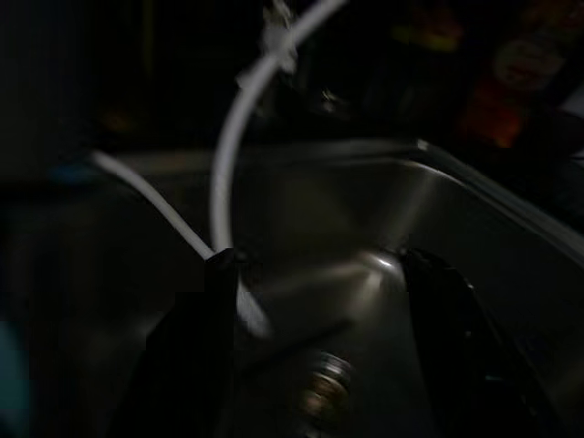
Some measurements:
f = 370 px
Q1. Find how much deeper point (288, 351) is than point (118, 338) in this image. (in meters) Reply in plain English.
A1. From the camera, point (288, 351) is more distant than point (118, 338) by 0.086 m.

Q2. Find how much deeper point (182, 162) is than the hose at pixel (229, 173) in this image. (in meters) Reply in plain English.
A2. From the camera, point (182, 162) is more distant than the hose at pixel (229, 173) by 0.088 m.

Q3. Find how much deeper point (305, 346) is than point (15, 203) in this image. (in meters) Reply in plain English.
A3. From the camera, point (305, 346) is more distant than point (15, 203) by 0.193 m.

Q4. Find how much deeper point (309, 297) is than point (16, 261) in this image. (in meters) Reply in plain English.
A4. From the camera, point (309, 297) is more distant than point (16, 261) by 0.282 m.

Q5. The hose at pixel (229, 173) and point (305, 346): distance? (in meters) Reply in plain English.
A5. As the crow flies, the hose at pixel (229, 173) to point (305, 346) is 0.280 m.

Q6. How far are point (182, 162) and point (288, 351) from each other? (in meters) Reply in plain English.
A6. Between point (182, 162) and point (288, 351), the distance is 0.254 m.

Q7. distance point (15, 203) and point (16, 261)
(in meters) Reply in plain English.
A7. From point (15, 203) to point (16, 261) it is 0.056 m.

